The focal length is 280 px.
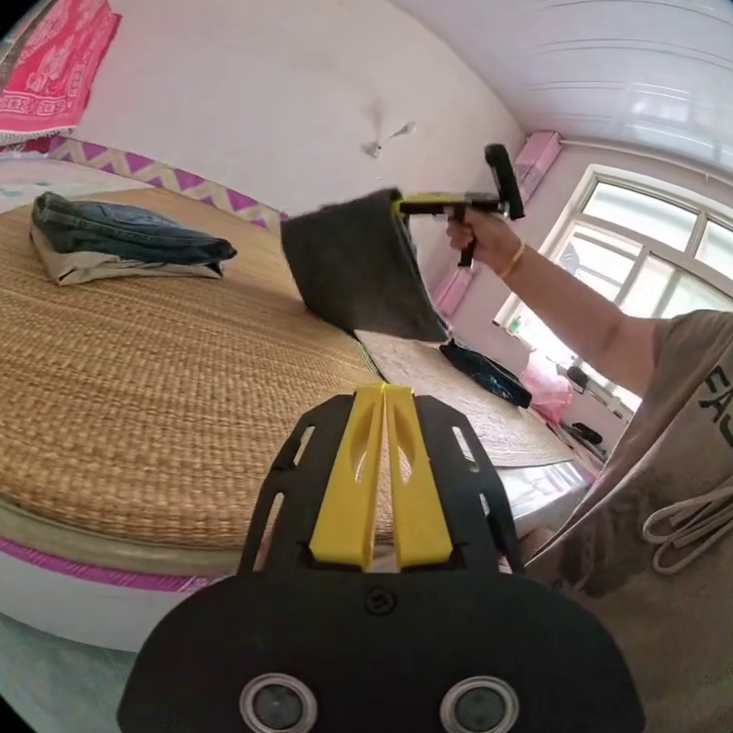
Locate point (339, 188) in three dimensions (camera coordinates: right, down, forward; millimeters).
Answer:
(-281, -1682, 2419)

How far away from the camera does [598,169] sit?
206.9 centimetres

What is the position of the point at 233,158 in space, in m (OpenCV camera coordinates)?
(-1.181, -1.803, 1.958)

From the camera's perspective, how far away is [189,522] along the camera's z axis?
198mm

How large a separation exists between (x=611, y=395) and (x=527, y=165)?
274.0cm

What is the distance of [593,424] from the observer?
1.85m

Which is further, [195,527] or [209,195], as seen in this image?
[209,195]

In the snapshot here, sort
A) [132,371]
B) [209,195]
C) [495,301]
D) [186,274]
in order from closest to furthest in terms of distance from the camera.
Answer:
1. [132,371]
2. [186,274]
3. [209,195]
4. [495,301]

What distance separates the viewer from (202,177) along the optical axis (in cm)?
194.4

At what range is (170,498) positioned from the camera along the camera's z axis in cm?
20.2

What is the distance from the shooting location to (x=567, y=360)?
2217 millimetres

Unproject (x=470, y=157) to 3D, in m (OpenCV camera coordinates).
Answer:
(1.125, -2.401, 2.616)

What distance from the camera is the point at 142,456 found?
0.21 metres

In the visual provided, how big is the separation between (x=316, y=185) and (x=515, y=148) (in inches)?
100.59

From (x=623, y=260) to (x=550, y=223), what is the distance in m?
0.87

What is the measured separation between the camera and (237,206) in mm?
2174

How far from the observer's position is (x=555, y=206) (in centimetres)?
243.5

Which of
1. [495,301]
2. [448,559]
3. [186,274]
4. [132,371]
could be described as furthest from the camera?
[495,301]

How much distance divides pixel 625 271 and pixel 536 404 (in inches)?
69.79

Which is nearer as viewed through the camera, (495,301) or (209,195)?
(209,195)

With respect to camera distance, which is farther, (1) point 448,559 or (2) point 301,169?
(2) point 301,169

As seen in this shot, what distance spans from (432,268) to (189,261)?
3.04 meters

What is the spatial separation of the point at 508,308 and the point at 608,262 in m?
1.20
